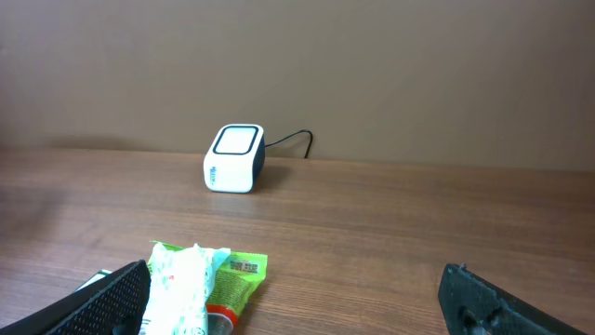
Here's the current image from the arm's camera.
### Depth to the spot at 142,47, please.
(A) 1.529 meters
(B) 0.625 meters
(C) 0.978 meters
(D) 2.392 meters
(B)

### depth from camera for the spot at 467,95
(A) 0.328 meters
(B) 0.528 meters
(B)

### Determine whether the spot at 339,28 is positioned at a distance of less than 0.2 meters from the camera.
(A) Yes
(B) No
(B)

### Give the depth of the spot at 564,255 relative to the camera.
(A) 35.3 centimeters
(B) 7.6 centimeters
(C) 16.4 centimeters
(A)

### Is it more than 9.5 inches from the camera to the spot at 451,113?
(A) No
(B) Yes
(B)

